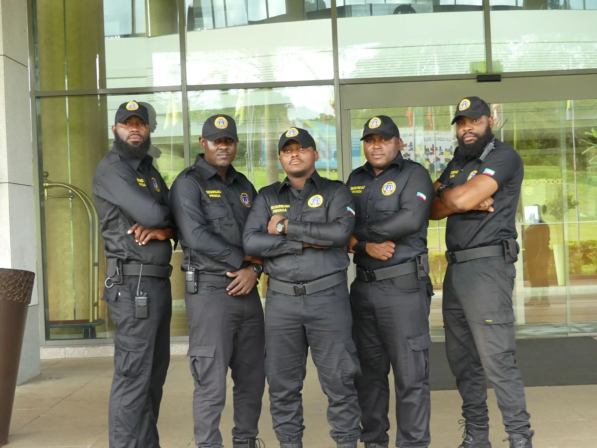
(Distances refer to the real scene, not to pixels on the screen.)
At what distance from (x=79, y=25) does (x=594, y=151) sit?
614 cm

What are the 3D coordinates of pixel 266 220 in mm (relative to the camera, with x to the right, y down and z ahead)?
(-188, -20, 3568)

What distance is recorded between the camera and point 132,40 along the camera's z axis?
6.94 m

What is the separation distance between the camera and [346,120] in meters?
6.92

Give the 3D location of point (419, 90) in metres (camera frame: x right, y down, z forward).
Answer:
(1.36, -1.50, 6.94)

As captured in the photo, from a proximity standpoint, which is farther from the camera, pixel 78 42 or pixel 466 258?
pixel 78 42

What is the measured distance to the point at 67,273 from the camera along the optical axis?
7.02 m

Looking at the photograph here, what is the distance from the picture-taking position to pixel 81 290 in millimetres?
7043

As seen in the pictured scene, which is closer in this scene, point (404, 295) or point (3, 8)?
point (404, 295)

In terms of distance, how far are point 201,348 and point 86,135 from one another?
14.2ft

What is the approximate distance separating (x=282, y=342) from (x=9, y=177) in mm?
3383

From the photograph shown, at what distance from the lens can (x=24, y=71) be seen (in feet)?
19.2

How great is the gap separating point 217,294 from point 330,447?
1.27 metres

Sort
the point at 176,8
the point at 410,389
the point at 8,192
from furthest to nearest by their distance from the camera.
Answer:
the point at 176,8 > the point at 8,192 > the point at 410,389

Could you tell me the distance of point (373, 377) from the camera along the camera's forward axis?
370 centimetres

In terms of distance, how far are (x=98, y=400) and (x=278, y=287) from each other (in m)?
2.56

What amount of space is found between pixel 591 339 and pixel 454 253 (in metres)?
4.11

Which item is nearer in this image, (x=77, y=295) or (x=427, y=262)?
(x=427, y=262)

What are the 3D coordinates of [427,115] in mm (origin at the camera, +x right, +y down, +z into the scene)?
(1489, -1247, 7066)

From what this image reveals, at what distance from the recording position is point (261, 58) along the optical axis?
699 cm

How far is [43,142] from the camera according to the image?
6969 millimetres

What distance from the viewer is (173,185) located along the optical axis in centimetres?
372

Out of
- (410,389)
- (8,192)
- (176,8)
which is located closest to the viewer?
(410,389)
